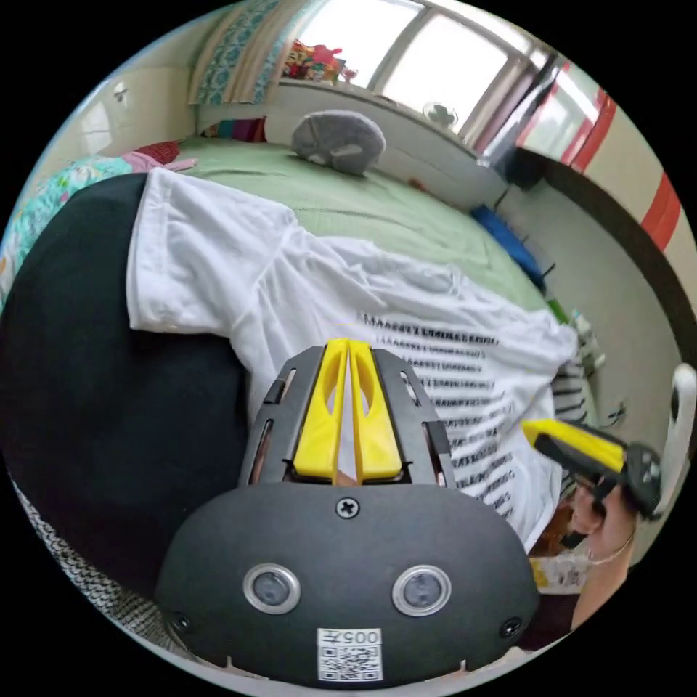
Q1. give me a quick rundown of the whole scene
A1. Fisheye view of a bedroom with a white printed t-shirt and some dark fabric spread over a bed with a green sheet. A black gripper with yellow jaws is in the foreground, and a hand on the right holds another yellow-tipped gripper. There's a grey cushion further back, near a bright window with patterned curtains.

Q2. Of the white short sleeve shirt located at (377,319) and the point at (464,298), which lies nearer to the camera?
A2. The white short sleeve shirt located at (377,319) sits closer.

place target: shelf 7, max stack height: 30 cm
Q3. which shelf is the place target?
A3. Shelf 7

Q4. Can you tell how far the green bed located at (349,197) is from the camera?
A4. Depth: 0.620 meters.

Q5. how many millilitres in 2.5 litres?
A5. 2500 mL

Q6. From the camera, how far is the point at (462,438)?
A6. Somewhere near 0.278 meters.

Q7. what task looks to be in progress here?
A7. Handling laundry, probably folding a t-shirt

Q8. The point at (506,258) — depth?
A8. Its depth is about 1.019 meters.

